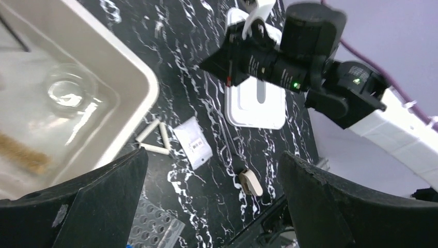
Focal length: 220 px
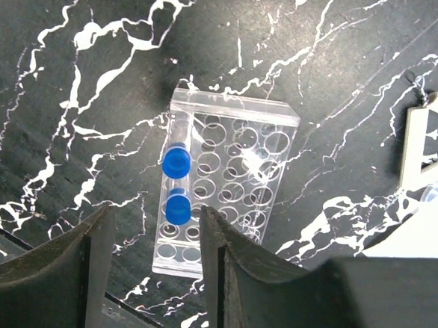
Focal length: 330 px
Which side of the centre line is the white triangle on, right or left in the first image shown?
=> Left
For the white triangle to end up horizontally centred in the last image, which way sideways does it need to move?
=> Left
